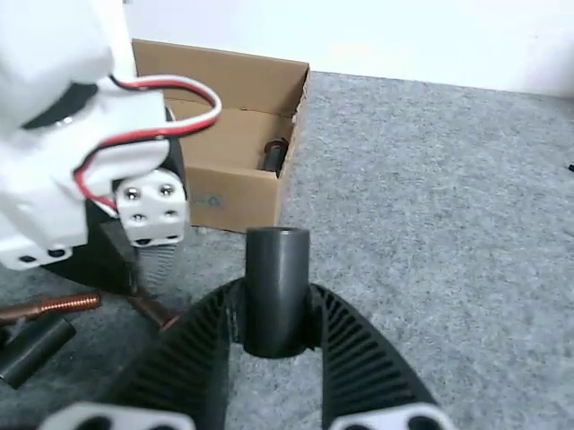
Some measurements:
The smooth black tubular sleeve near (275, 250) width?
1.9 cm

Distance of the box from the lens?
24.0 cm

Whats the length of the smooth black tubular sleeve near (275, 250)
3.8 cm

